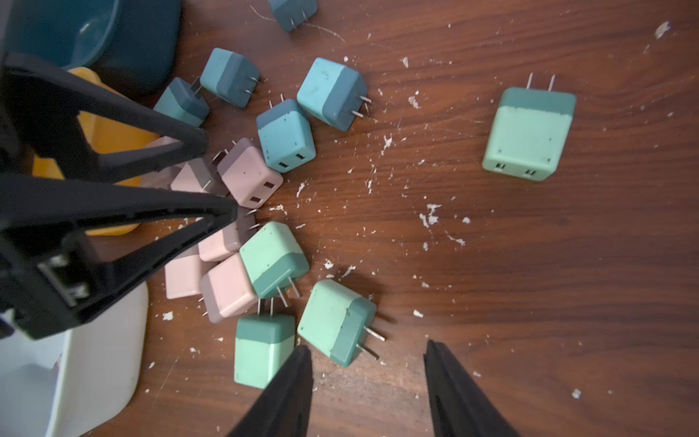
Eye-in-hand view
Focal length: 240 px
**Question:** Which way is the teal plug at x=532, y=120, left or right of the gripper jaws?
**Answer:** Right.

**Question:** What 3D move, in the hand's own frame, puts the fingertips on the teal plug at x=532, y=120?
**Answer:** 11.1 centimetres to the right; 7.1 centimetres up; 10.8 centimetres forward.

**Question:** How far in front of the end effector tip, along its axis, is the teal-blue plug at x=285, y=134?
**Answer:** 16.8 centimetres.

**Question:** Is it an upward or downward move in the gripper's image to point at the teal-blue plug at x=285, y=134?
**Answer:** Up.

